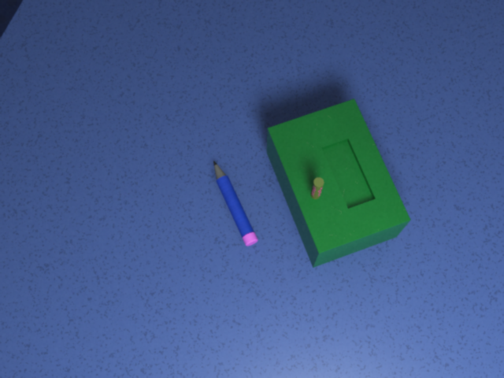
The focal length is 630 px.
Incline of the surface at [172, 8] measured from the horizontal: 0 deg
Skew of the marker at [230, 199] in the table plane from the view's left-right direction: 66 deg
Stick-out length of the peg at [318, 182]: 38 mm
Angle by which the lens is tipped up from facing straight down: 19 deg
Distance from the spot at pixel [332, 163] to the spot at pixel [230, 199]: 119 mm
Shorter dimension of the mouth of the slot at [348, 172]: 30 mm
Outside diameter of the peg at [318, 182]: 10 mm
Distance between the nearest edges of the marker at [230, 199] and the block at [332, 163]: 45 mm
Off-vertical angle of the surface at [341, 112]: 90 deg
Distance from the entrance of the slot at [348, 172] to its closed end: 7 mm
